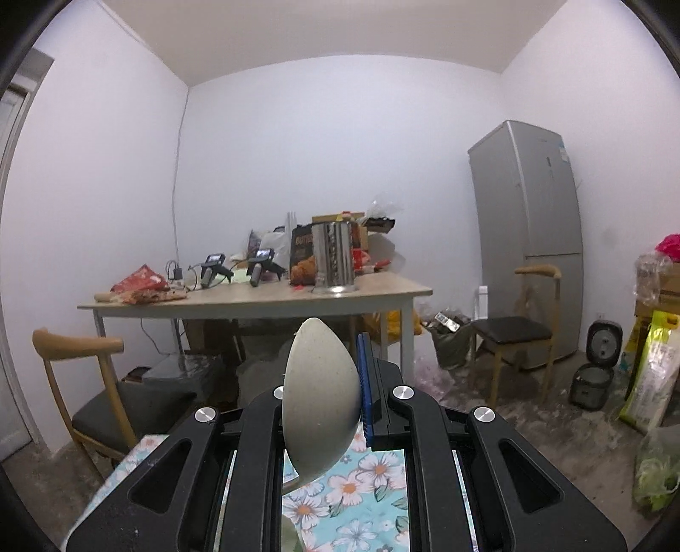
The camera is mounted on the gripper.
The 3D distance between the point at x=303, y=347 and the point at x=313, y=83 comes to 246 centimetres.
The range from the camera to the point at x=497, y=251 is 165 centimetres.
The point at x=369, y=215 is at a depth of 164 centimetres.
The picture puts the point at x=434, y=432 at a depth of 6 centimetres.
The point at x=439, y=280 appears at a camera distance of 189 centimetres.
